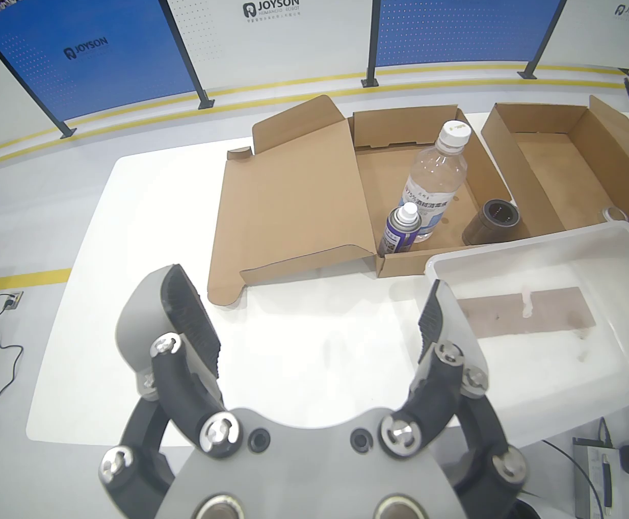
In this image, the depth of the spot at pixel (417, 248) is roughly 402mm.
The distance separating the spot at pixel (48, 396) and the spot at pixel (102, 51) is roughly 2703mm.
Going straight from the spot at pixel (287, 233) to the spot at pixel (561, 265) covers 439mm.
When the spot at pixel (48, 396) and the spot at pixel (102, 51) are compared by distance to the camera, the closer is the spot at pixel (48, 396).
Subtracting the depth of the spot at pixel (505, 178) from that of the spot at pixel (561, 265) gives -87mm.
